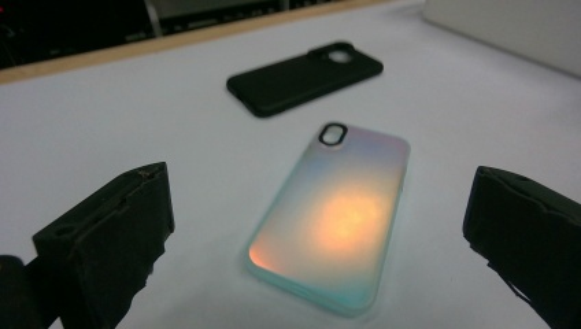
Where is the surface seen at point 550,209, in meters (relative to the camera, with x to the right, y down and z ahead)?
(0.059, 0.010, 0.066)

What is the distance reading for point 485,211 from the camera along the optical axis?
8.2 centimetres

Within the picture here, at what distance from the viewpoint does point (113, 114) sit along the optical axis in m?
0.275

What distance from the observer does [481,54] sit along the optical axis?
372mm

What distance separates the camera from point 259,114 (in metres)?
0.269

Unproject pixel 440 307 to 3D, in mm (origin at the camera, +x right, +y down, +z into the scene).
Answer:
(79, 75, 154)

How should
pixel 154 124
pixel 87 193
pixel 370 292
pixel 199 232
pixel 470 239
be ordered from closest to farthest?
pixel 470 239, pixel 370 292, pixel 199 232, pixel 87 193, pixel 154 124

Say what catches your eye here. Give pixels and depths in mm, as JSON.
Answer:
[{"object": "case", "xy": [336, 220], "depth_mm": 193}]

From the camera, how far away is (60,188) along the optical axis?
0.210 m

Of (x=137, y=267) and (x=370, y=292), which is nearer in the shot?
(x=137, y=267)

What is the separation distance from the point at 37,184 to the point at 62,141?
1.90 inches

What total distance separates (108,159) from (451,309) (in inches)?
9.95

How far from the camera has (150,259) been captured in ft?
0.254

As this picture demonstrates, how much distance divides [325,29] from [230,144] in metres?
0.274

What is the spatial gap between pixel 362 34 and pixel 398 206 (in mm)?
297

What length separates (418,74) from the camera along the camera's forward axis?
1.089 ft

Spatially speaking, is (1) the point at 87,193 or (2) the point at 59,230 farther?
(1) the point at 87,193

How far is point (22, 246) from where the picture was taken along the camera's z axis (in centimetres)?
17.8
